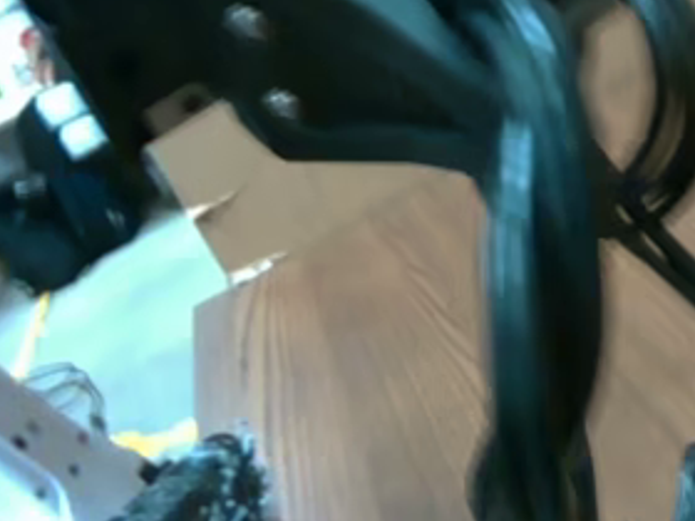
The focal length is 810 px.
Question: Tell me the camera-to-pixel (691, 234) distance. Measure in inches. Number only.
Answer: 27.7

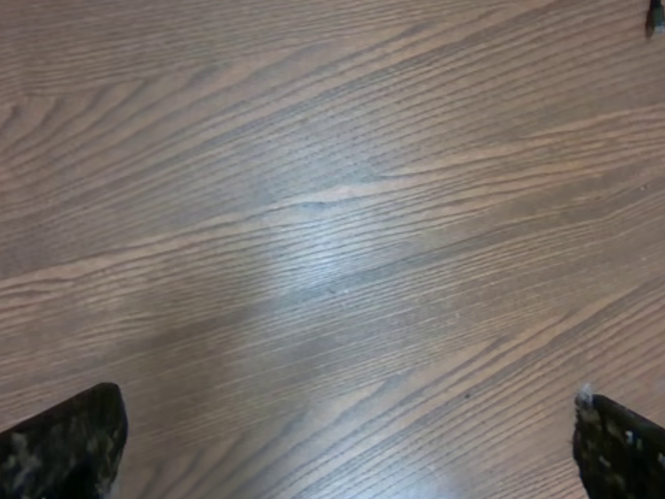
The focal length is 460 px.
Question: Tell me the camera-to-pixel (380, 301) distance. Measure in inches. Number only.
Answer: 14.9

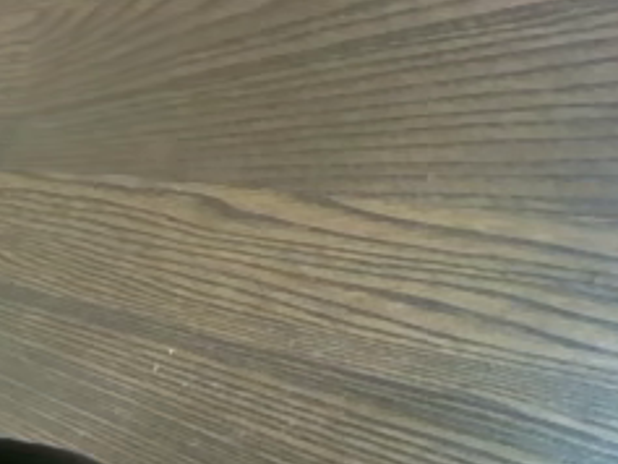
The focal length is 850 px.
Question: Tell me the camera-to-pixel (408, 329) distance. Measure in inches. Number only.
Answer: 13.2

